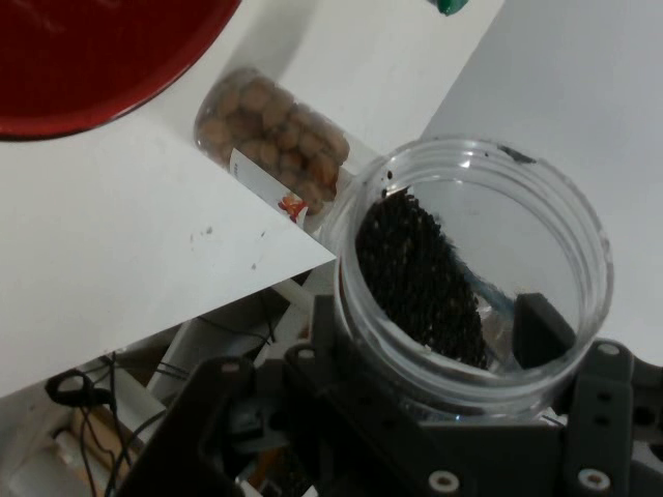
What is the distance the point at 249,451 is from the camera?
0.138 meters

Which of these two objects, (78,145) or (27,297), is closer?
(78,145)

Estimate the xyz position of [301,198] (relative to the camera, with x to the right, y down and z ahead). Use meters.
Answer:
(-0.017, -0.028, 0.355)

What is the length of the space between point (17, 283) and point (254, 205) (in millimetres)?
218

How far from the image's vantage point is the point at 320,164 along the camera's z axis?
354 millimetres

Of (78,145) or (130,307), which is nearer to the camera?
(78,145)

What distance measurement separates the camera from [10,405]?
1299 millimetres

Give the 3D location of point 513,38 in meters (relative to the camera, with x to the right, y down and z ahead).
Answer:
(0.277, -0.321, 0.969)

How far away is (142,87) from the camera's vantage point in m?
0.229

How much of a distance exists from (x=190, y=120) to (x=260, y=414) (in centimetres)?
26.8

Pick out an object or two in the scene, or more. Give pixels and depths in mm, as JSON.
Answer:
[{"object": "red bowl", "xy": [92, 61], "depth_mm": 221}]

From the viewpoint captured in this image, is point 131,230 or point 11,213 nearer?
point 11,213

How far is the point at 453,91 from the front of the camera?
1.099 meters

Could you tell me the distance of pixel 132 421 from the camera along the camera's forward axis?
0.842 metres

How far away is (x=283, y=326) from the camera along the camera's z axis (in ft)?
4.379

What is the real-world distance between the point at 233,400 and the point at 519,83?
0.990m

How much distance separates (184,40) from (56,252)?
167mm

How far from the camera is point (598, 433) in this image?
0.107 m
